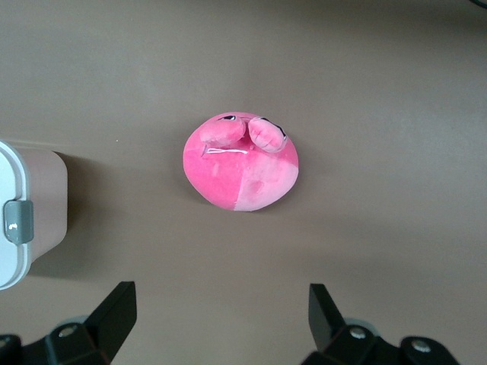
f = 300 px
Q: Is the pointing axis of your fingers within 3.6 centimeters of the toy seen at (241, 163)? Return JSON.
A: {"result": false}
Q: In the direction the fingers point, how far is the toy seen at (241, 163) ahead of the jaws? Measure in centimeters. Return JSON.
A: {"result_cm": 26.0}
